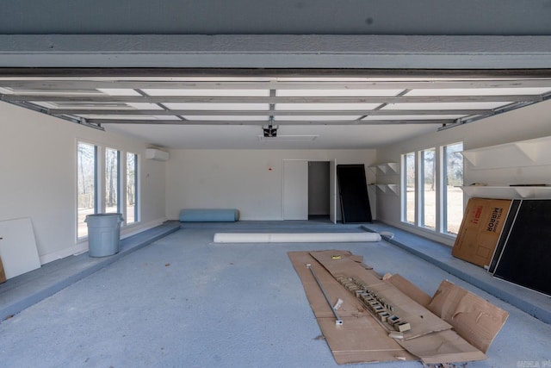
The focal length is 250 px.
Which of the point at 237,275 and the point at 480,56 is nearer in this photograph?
the point at 480,56

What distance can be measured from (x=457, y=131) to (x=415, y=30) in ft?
13.9

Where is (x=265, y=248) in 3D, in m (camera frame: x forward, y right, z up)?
(4.89, -0.19, -1.27)

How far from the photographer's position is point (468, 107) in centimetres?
338

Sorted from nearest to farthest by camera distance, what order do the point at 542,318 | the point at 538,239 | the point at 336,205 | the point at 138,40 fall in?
the point at 138,40
the point at 542,318
the point at 538,239
the point at 336,205

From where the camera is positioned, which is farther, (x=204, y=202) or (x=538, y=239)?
(x=204, y=202)

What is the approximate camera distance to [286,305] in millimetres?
2641

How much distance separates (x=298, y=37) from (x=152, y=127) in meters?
4.32

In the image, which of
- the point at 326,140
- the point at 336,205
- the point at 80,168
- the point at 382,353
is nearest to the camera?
the point at 382,353

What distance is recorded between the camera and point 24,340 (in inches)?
81.3

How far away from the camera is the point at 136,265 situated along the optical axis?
391cm

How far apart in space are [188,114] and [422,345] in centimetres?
371

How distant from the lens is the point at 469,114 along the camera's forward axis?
3.67 meters

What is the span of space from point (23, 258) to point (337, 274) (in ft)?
13.6

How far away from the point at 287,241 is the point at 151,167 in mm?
4250

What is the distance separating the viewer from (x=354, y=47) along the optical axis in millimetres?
1044

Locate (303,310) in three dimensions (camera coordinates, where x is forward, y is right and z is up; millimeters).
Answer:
(2537, 285, -1288)

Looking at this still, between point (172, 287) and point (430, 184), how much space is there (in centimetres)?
512

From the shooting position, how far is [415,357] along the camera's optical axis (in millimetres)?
1872

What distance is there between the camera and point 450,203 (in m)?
4.67

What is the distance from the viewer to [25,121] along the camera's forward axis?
3330 millimetres

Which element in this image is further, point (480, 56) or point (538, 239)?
point (538, 239)

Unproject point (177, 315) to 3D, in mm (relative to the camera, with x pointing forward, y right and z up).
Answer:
(2439, -956, -1289)
